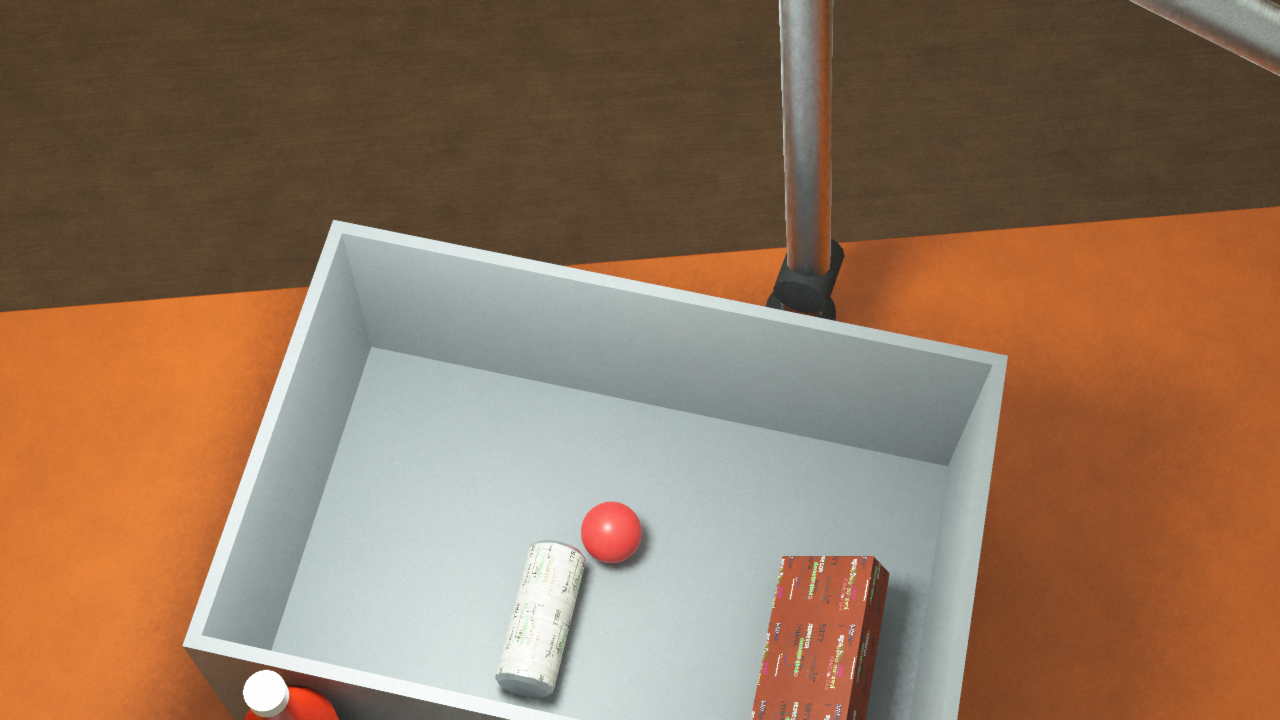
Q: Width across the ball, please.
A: Around 0.2 feet, I'd say.
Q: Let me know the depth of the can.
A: Depth: 5.1 feet.
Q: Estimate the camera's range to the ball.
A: That's 5.2 feet.
